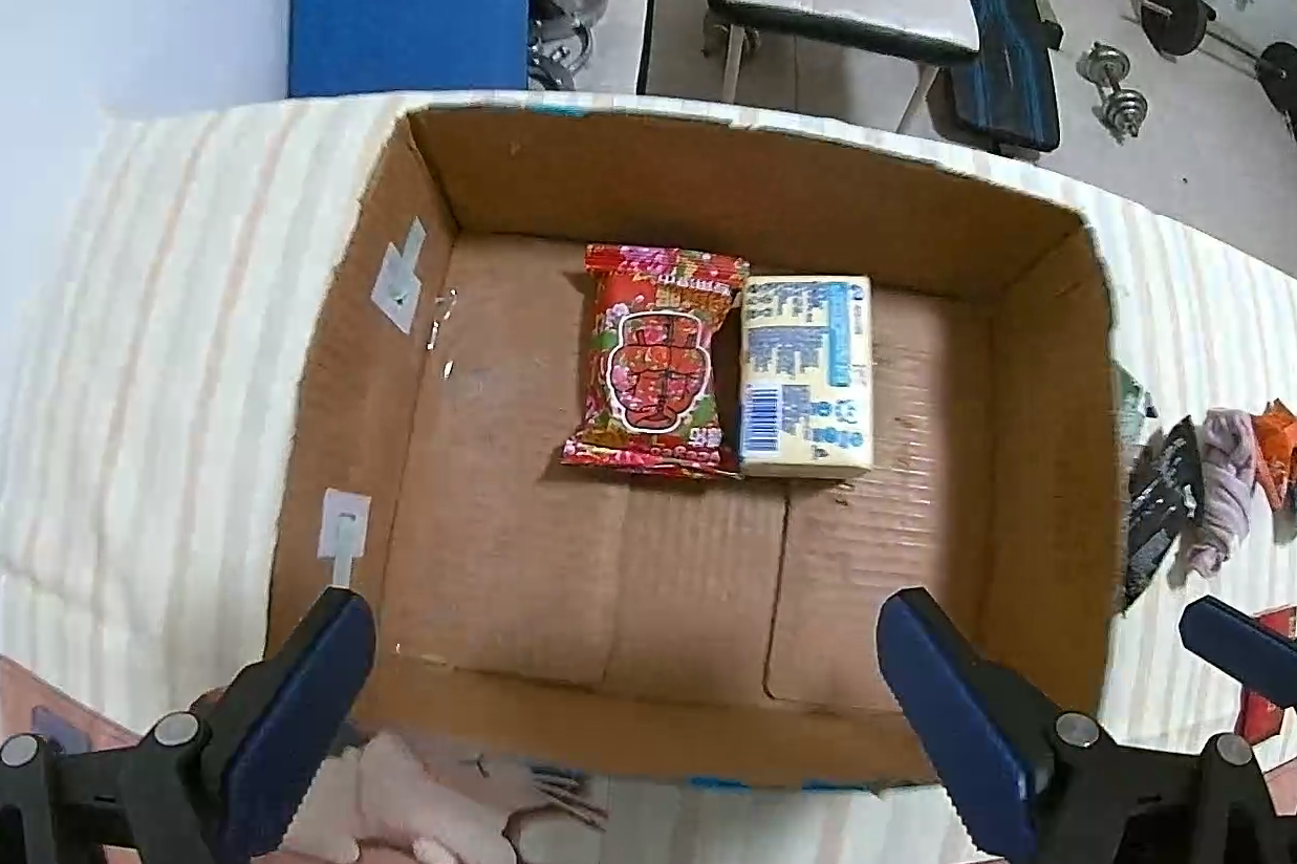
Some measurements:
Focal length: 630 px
Reading the objects left to right like words in a sentence, does the white plush toy come after or before the red flowered snack packet @ x=657, y=362?
Answer: before
Which side of the pale yellow tissue pack, right or left from the camera's view, can a gripper come in from sideways with no risk of bumping the white plush toy?
Answer: right
